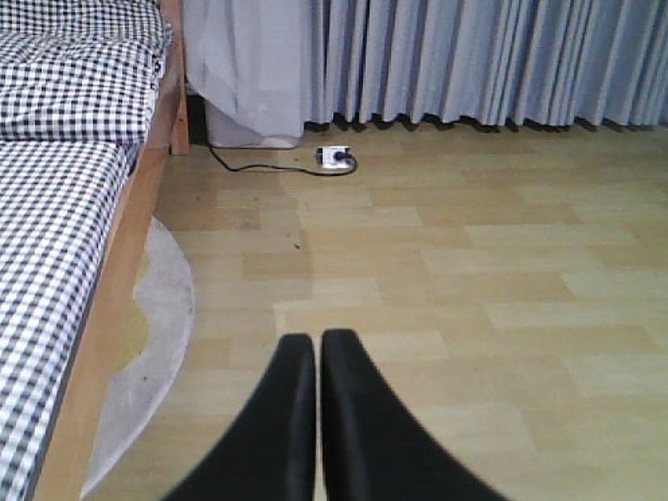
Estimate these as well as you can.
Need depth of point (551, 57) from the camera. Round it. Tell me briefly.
Somewhere near 247 cm.
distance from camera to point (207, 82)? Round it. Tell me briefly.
Somewhere near 216 cm.
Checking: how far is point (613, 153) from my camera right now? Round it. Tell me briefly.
Roughly 249 cm.
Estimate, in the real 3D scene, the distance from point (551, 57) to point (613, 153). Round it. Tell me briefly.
Just about 42 cm.
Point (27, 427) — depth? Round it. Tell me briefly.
69 cm or so.
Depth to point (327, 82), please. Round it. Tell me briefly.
Roughly 242 cm.
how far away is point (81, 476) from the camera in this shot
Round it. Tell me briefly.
Estimated at 88 cm.
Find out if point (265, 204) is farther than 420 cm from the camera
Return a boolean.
false
